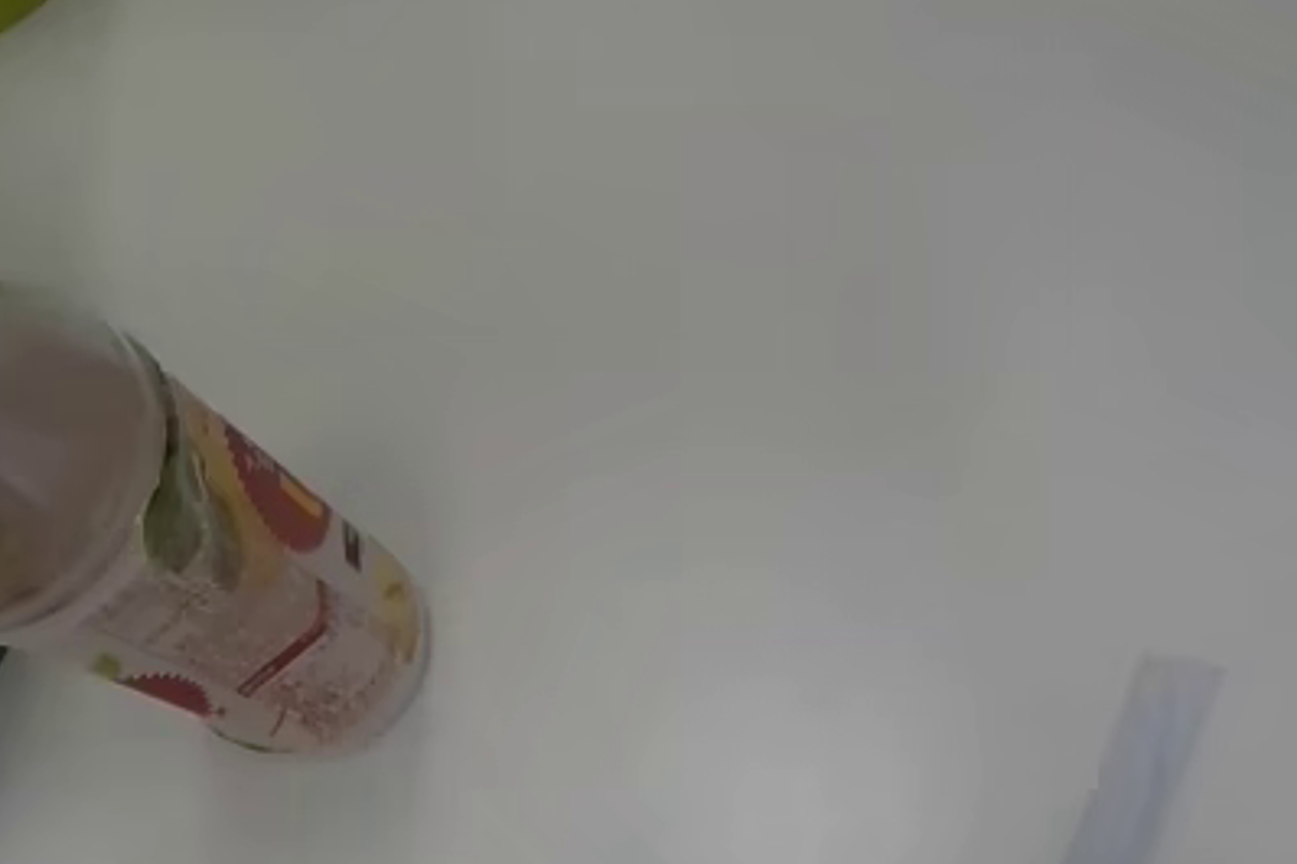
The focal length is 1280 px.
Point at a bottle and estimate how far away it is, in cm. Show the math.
Position in the image: (158, 552)
Endpoints: (68, 659), (168, 377)
Size in pixels = √((168 − 68)² + (659 − 377)²) = 299 px
True size ≈ 5.9 cm
Distance = focal length × true size / size in pixels = 1280 × 5.9 / 299 = 25.3 cm
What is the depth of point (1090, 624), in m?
0.329
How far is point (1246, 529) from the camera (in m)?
0.326
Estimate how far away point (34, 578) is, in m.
0.226
